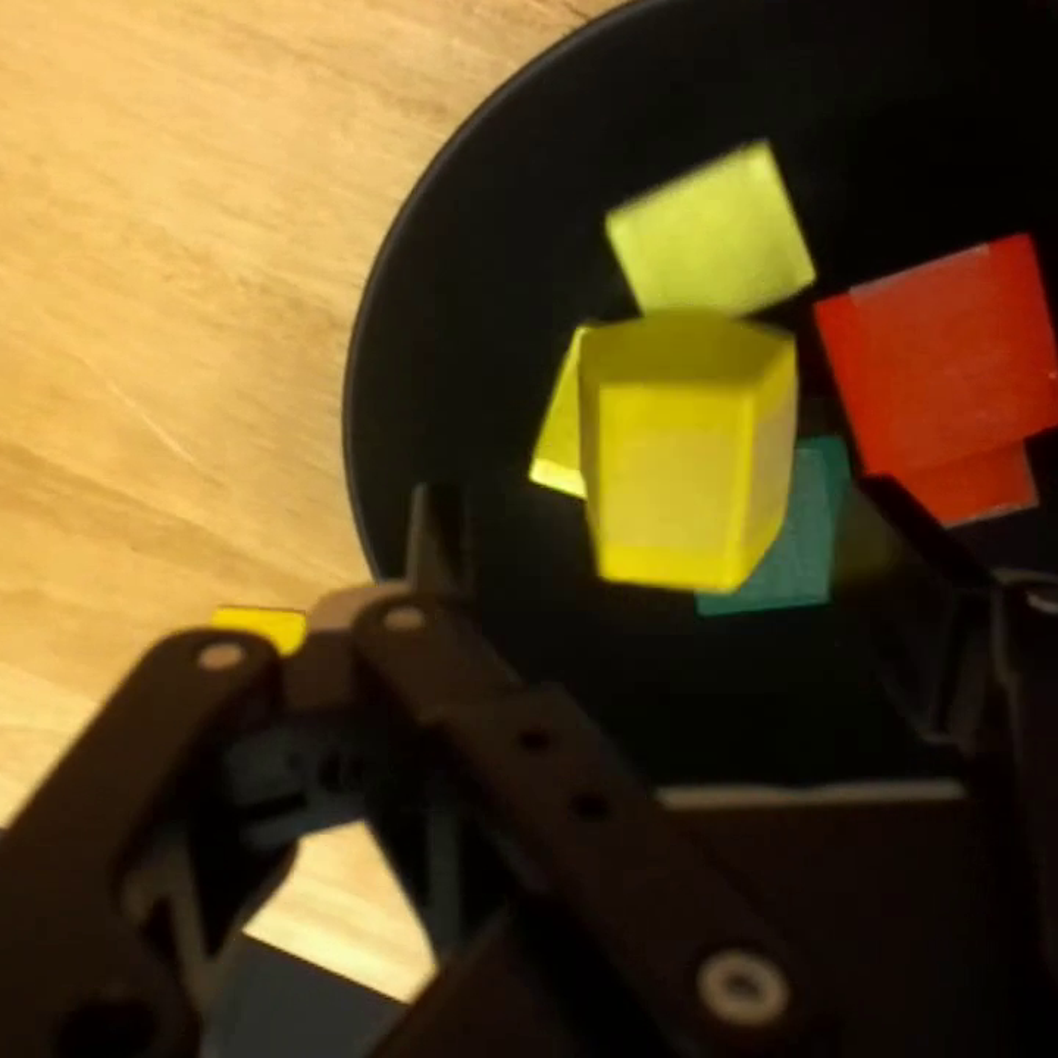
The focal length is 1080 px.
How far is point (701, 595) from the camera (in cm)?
26.4
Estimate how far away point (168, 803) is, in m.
0.09
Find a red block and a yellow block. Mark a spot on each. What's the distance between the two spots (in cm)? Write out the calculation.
Red block: at (944, 362), depth: about 21.4 cm
Yellow block: at (711, 234), depth: about 22.0 cm
Gap across the image: about 5.2 cm
Depth gap = 22.0 - 21.4 = 0.6 cm
Straight-line distance = sqrt(gap across the image^2 + depth gap^2) = sqrt(5.2^2 + 0.6^2) = 5.2 cm
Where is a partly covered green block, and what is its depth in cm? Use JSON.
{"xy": [798, 553], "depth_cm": 24.5}
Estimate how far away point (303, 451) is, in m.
0.29
